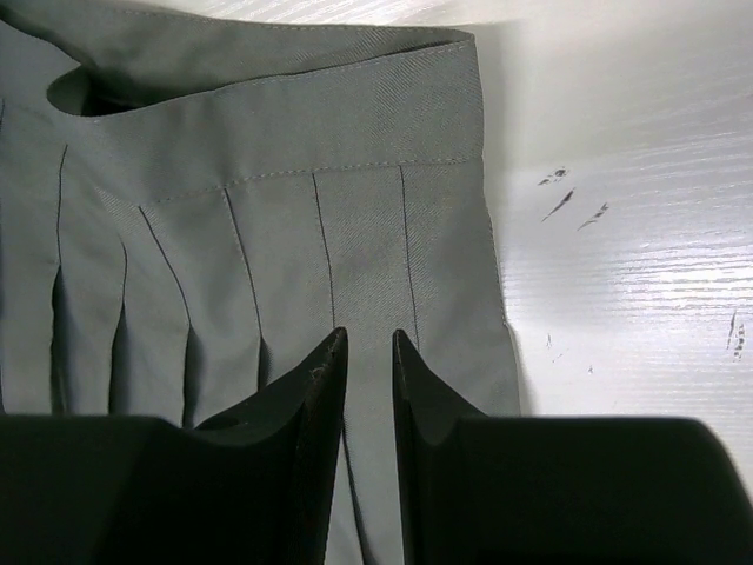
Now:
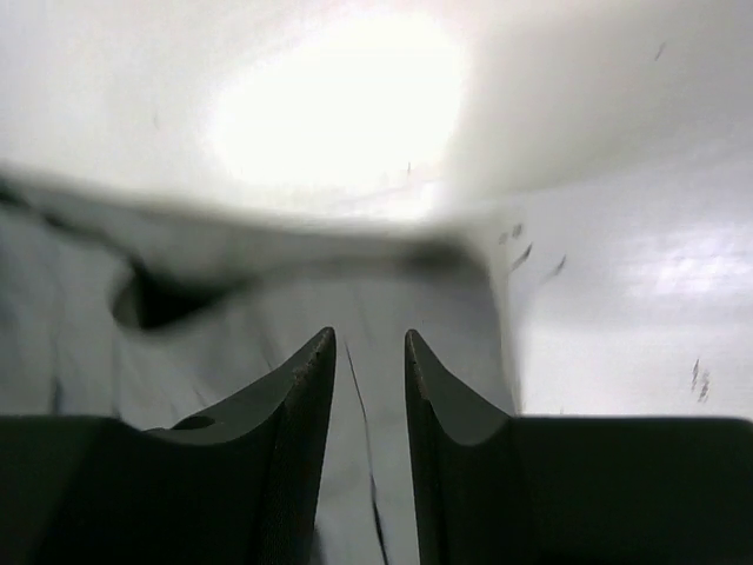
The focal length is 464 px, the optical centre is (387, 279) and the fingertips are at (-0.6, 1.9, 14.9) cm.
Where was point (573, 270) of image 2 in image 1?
[612, 219]
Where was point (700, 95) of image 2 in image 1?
out of view
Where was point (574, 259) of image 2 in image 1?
[615, 208]
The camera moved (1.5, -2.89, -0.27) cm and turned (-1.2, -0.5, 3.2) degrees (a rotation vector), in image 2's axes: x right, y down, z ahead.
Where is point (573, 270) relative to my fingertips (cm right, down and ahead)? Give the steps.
Same point in image 1: (612, 219)
Lens distortion: small
Corrected for the turn = (612, 219) rotated by (1.2, 0.5, -3.2) degrees = (614, 196)
Disparity in y = 196 - 270 = -74 px
Pixels from centre = 196 - 279 = -83 px
Depth = (focal length * move down - pixels from centre * move ahead) / disparity = (464 * (-2.89) - (-83) * (-0.27)) / (-74) = (-1340.96 - 22.41) / (-74) = -1363.37 / (-74) = 18.4 cm
Right of the camera = (x - centre x) * depth / focal length = (573 - 387) * 18.4 / 464 = 7.4 cm
Down from the camera = (y - centre y) * depth / focal length = (270 - 279) * 18.4 / 464 = -0.4 cm
From the fingertips = (right, down, depth) - fingertips = (7.4, -0.4, 18.4) - (-0.6, 1.9, 14.9) = (8.0, -2.3, 3.5) cm
Between the fingers? no
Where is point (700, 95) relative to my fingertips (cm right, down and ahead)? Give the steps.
Same point in image 1: out of view, so can't triangulate
Estimated depth: about 14.0 cm
Right of the camera: about 9.6 cm
Down from the camera: about -5.6 cm
From the fingertips = (right, down, depth) - fingertips = (9.6, -5.6, 14.0) - (-0.6, 1.9, 14.9) = (10.2, -7.5, -0.9) cm
Between the fingers? no
